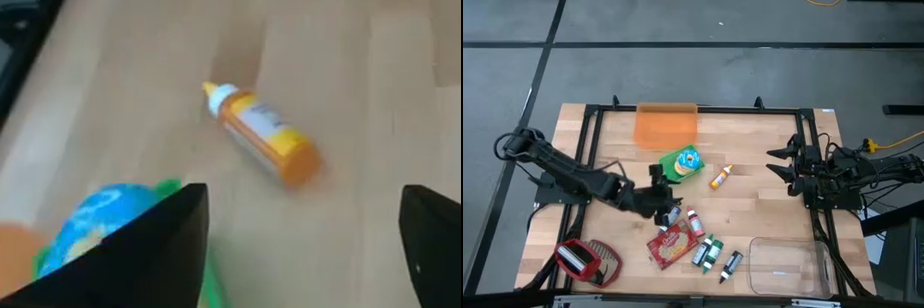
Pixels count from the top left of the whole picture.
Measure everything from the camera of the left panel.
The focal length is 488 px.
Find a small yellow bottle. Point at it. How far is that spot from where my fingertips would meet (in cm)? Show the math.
Where the fingertips would meet: pixel (303, 207), depth ≈ 11.0 cm
Small yellow bottle: pixel (261, 135), depth ≈ 33.0 cm
Forward = object depth - fingertip depth = 33.0 - 11.0 = 22.0 cm
Right of the fingertips ≈ -0.7 cm
Down from the fingertips ≈ -1.0 cm
Straight-line distance = √(forward² + right² + down²) = √(22.0² + (-0.7)² + (-1.0)²) = 22.0 cm
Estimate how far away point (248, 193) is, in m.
0.351
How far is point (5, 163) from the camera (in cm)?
47.3
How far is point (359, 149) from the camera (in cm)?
33.6
